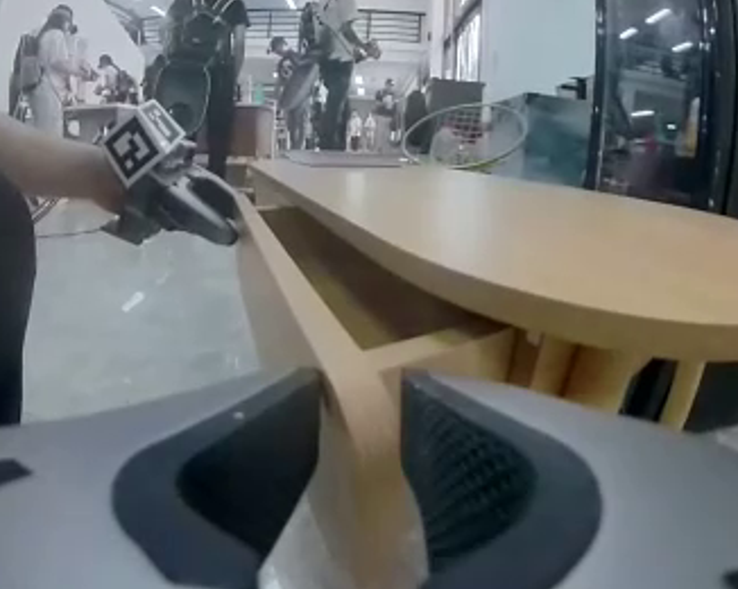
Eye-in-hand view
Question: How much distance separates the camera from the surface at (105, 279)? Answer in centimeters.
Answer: 110.0 centimeters

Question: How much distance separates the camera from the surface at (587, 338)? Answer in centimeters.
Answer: 11.7 centimeters

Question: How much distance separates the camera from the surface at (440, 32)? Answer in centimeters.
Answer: 442.2 centimeters

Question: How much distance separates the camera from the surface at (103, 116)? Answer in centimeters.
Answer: 235.6 centimeters

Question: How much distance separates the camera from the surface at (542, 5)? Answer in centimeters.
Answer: 179.2 centimeters

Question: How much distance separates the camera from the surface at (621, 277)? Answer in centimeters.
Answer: 14.1 centimeters

